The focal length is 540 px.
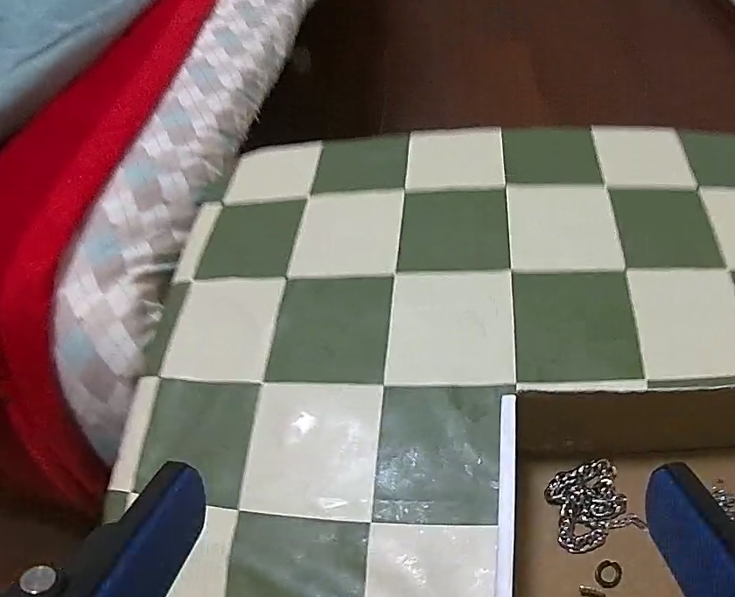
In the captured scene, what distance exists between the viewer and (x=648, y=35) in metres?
1.289

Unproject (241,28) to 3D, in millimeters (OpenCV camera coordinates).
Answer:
(-178, -362, 647)

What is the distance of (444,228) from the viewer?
1.204ft

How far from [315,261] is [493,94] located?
1004 mm

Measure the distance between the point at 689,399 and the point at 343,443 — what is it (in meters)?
0.181

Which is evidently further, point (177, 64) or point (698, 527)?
point (177, 64)

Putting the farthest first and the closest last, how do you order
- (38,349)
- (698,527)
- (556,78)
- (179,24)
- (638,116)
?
1. (556,78)
2. (638,116)
3. (179,24)
4. (38,349)
5. (698,527)

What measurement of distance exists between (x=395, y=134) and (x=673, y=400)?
3.450 feet

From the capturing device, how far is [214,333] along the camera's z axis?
35.1cm

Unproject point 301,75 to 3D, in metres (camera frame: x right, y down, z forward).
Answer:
(-0.195, -0.623, 1.412)

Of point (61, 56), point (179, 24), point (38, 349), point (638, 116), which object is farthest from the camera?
point (638, 116)

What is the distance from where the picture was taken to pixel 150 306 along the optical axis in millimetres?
401

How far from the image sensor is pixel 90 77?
559mm

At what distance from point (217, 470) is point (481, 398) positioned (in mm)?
157

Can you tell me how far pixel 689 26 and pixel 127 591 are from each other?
6.075 ft

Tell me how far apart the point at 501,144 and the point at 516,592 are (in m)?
0.326

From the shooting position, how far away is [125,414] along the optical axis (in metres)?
0.381

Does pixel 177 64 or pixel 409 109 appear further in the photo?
pixel 409 109

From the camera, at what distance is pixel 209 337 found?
350 mm

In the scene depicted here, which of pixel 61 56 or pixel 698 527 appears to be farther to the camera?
pixel 61 56

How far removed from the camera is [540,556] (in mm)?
229

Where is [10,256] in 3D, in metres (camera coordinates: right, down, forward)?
(-0.298, -0.035, 0.375)

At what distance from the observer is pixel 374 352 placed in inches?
12.56
